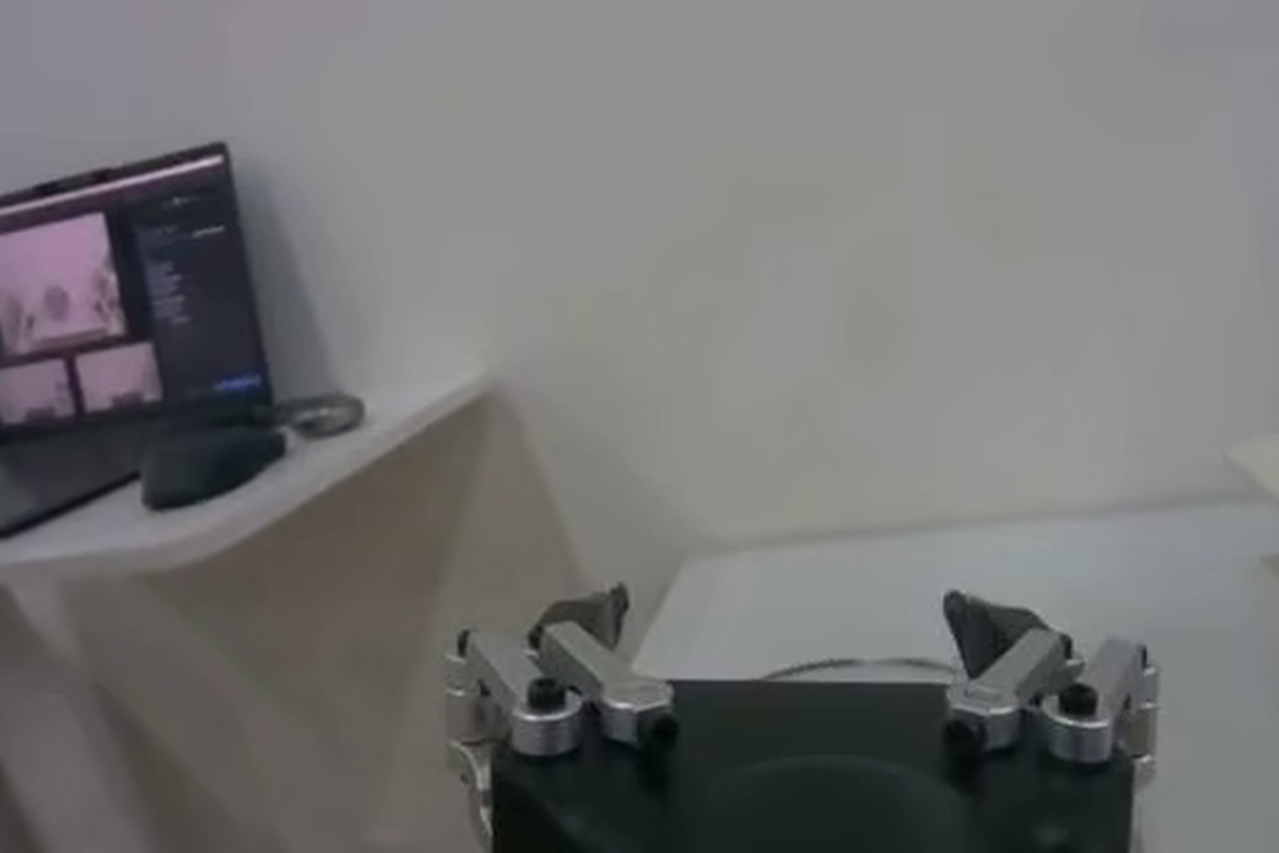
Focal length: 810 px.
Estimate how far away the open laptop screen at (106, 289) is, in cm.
77.3
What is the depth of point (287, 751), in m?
0.967
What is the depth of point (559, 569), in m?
0.822
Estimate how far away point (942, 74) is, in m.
0.629
